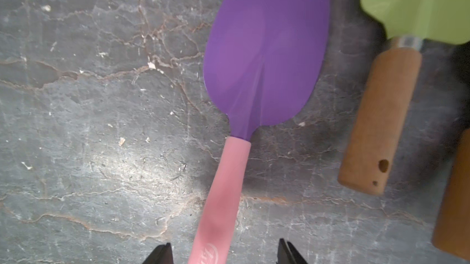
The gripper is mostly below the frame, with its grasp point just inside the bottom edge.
Is the loose purple shovel at x=262, y=64 positioned to the left or right of the gripper in this frame? Reply in plain English.
Horizontally, the loose purple shovel at x=262, y=64 is offset from the gripper to the right.
gripper pushed 0.03 metres where it points... still short of the loose purple shovel at x=262, y=64? Return a boolean.
True
